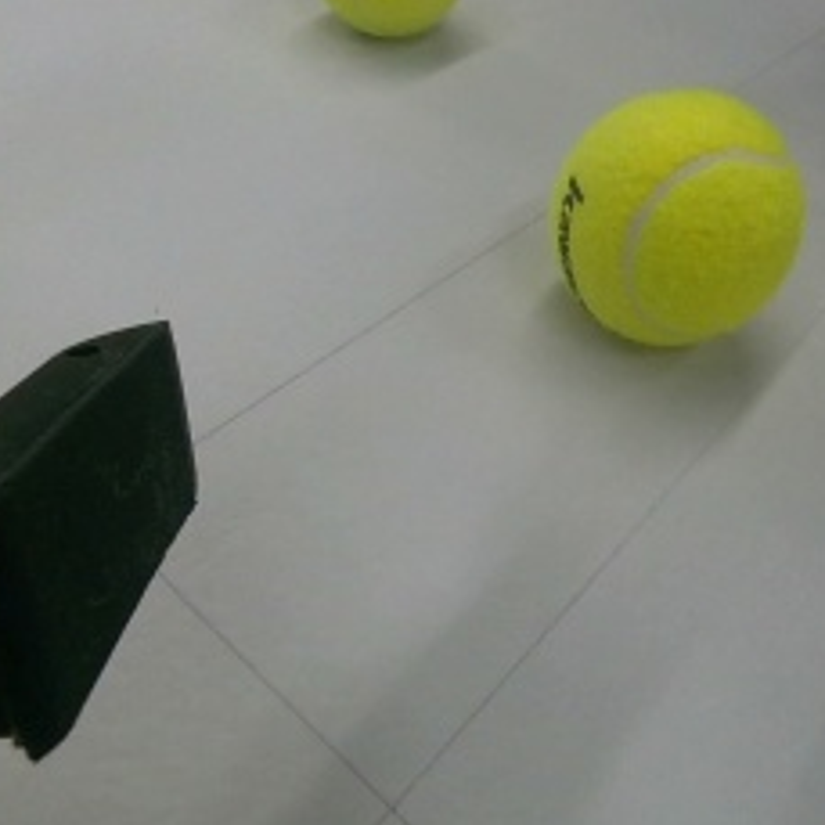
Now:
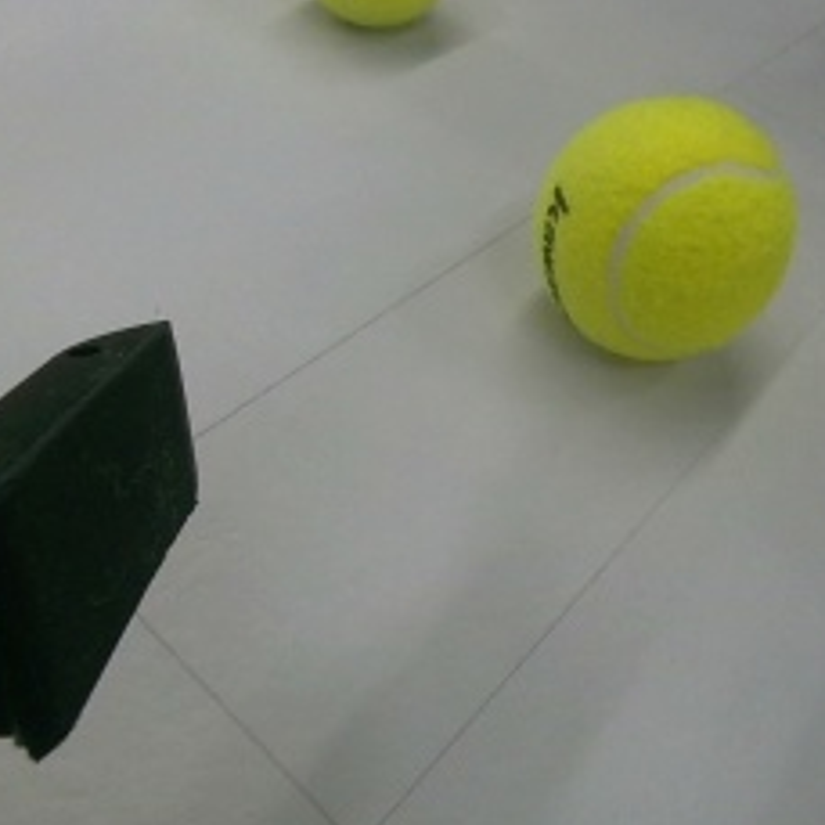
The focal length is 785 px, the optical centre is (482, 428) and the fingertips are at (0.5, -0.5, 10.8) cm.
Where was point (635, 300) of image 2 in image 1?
[650, 285]
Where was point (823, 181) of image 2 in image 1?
out of view
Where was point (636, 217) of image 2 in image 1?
[650, 203]
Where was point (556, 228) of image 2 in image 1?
[571, 217]
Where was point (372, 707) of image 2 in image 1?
[402, 675]
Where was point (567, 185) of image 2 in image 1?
[582, 175]
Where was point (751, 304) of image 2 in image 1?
[763, 286]
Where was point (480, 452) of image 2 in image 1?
[501, 435]
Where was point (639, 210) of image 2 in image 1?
[652, 196]
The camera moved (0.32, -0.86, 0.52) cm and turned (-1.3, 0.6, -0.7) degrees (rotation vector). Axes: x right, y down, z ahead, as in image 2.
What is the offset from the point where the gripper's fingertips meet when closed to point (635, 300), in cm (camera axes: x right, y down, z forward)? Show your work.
In image 1: (650, 285)
Lens distortion: small
Corrected for the turn = (650, 285) rotated by (1.3, -0.6, 0.7) degrees = (644, 269)
Shift in y = 269 - 300 = -31 px
Pixels from centre = 269 - 428 = -159 px
Depth = (focal length * move down - pixels from centre * move ahead) / shift = (785 * (-0.86) - (-159) * 0.52) / (-31) = (-675.1 - (-82.68)) / (-31) = -592.42 / (-31) = 19.1 cm
Right of the camera = (x - centre x) * depth / focal length = (635 - 482) * 19.1 / 785 = 3.7 cm
Down from the camera = (y - centre y) * depth / focal length = (300 - 428) * 19.1 / 785 = -3.1 cm
From the fingertips = (right, down, depth) - fingertips = (3.7, -3.1, 19.1) - (0.5, -0.5, 10.8) = (3.2, -2.6, 8.3) cm
Is that point where the fingertips would close? no
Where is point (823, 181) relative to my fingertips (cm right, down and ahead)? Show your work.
In image 1: out of view, so can't triangulate
Depth ~ 29.8 cm
Right of the camera ~ 13.1 cm
Down from the camera ~ -9.5 cm
From the fingertips = (right, down, depth) - fingertips = (13.1, -9.5, 29.8) - (0.5, -0.5, 10.8) = (12.6, -9.0, 19.0) cm
Is that point where the fingertips would close? no
